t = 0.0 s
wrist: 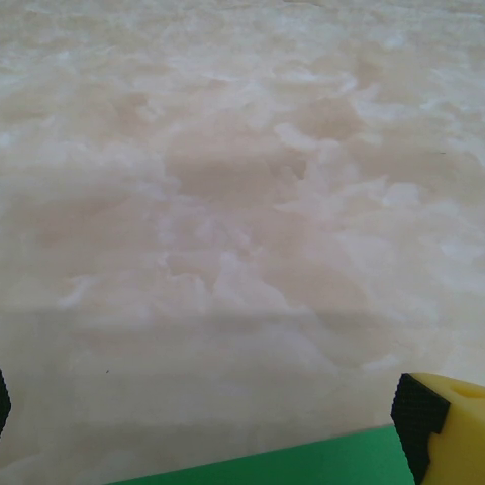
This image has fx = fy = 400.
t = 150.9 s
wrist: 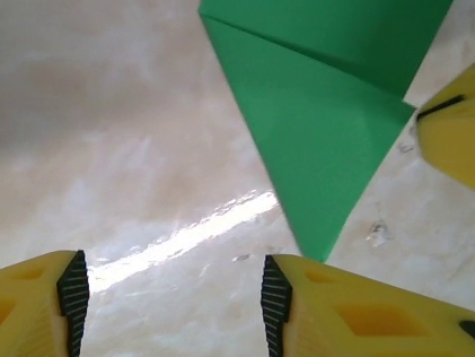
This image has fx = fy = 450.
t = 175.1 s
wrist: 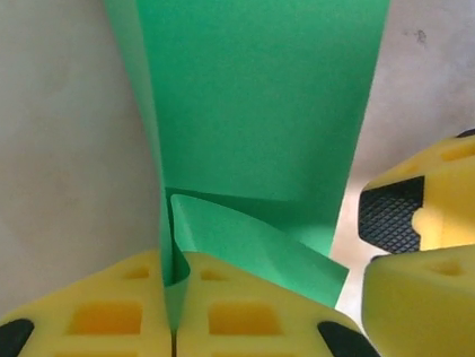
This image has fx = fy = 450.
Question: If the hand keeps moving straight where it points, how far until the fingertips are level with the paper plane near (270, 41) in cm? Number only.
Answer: 1.6

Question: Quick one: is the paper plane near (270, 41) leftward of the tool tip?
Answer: No

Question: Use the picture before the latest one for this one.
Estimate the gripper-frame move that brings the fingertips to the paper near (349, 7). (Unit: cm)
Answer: 7.0 to the right, then 3.2 up, then 11.0 forward

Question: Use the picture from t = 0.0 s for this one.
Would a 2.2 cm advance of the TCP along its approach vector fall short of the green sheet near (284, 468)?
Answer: No

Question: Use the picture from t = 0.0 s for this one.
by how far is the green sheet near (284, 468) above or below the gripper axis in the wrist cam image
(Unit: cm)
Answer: 4.6 down

